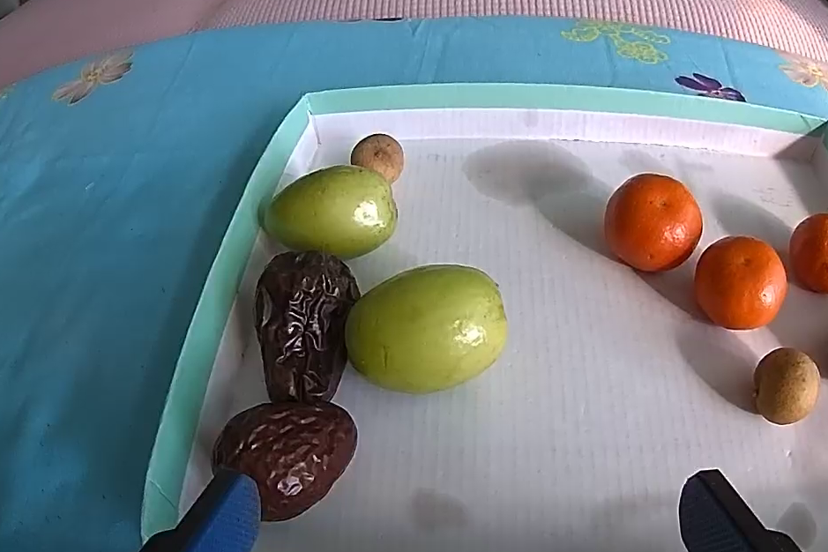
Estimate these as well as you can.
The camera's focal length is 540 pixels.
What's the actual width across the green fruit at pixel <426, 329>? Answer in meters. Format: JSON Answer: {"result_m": 0.049}
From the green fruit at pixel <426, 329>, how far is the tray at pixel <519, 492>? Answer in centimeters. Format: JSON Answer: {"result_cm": 5.9}
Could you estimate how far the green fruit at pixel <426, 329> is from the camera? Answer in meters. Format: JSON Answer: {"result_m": 0.156}
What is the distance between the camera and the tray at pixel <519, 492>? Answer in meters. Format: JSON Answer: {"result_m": 0.163}
